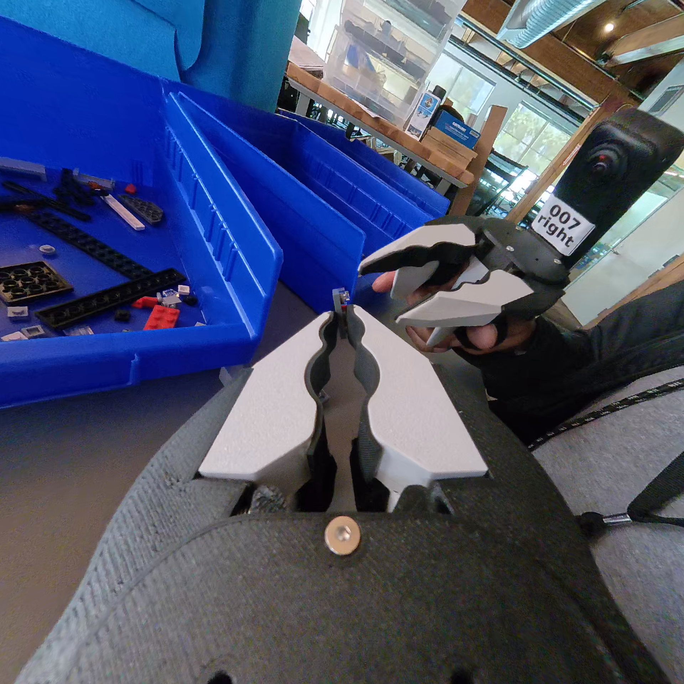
Estimate depth: the spot at pixel <471, 178>. Use cm. Round it.
127 centimetres

Please report the distance between the lens and the spot at pixel <77, 482>. Use cm. Round it.
14 centimetres

What is the distance between the camera and the spot at pixel <648, 21> in cm? Round it.
394 centimetres

Can you measure the spot at pixel <648, 21> to the spot at pixel <452, 193> in cm? Round it.
564 centimetres

I'd like to know which is nearer the camera: the spot at pixel <235, 303> or the spot at pixel <452, 193>.
the spot at pixel <235, 303>

What's the camera's distance to the spot at pixel <361, 341> in cm? Round it.
11 centimetres

